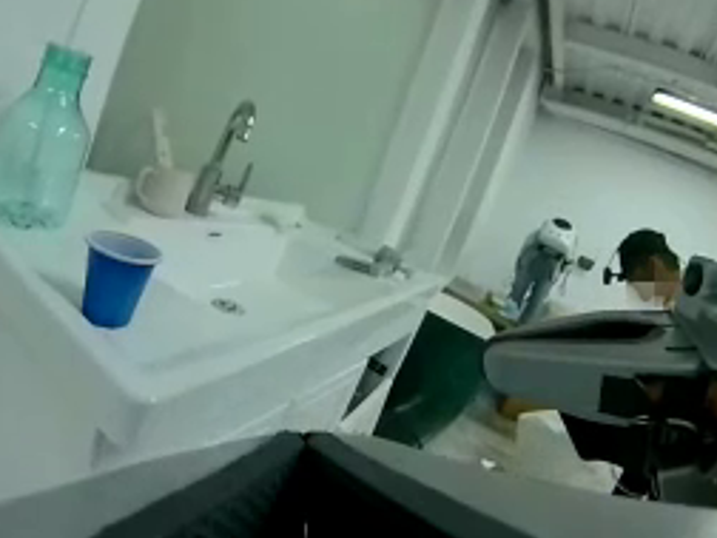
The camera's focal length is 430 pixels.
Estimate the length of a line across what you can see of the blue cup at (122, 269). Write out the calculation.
Physical size ≈ 8.9 cm
Edges: (116, 325), (126, 234)
Size in pixels = √((126 - 116)² + (325 - 234)²) = 92 px
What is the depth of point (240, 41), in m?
1.09
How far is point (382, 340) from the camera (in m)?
0.86
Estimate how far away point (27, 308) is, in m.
0.34
